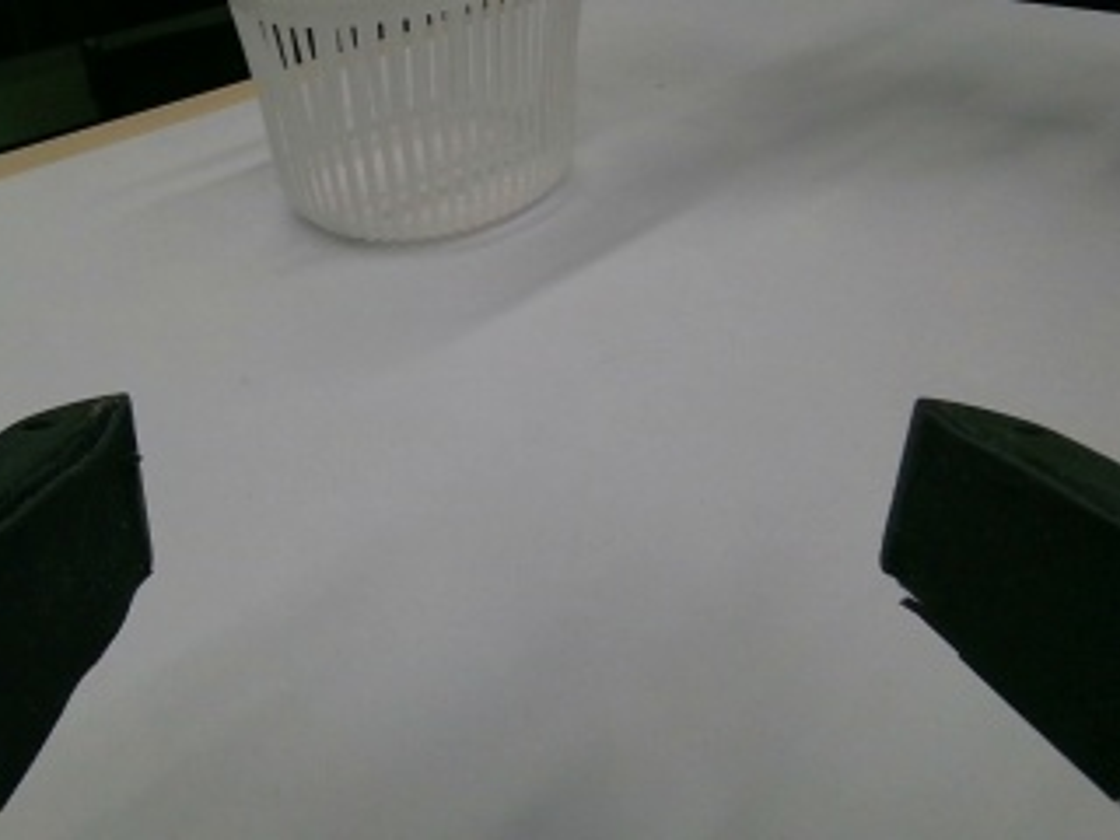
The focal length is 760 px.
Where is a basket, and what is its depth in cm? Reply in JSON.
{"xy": [421, 106], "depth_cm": 26.3}
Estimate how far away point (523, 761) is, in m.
0.145
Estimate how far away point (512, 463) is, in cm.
20.5
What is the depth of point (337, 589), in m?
0.178
